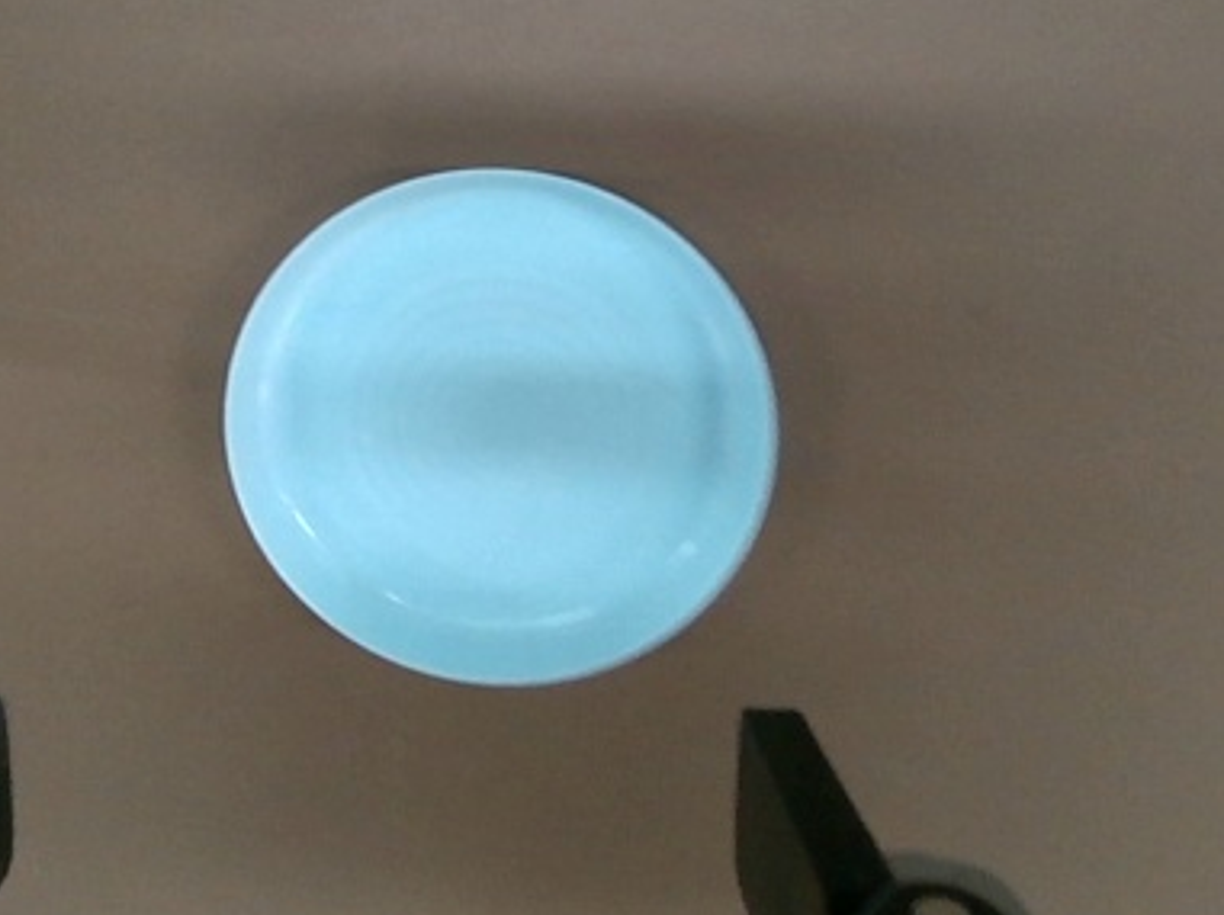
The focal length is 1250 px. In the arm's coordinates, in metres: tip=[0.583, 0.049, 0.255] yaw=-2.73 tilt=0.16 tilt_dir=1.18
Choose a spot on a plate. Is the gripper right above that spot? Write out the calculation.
Plate: at (505, 441)
Going straight down, the gripper lands at: (516, 292)
Gap right in the image ≈ -0.004 m
Gap up in the image ≈ -0.053 m
Image right, in the arm's axes = (cos(yaw), sin(yaw)) = (cos(-2.73), sin(-2.73)) = (-0.916, -0.400)
Image up, in the arm's axes = (-sin(yaw), cos(yaw)) = (0.400, -0.916)
Move = gap right * image right + gap up * image up = -0.004 * (-0.916, -0.400) + (-0.053) * (0.400, -0.916) = (-0.018, 0.050) m
New position = tip + move = (0.583, 0.049) + (-0.018, 0.050) = (0.565, 0.099) m
Distance to move = sqrt((-0.018)^2 + 0.050^2) = 0.053 m
Lined up (within 0.02 m)? 0.053 >= 0.02, so no
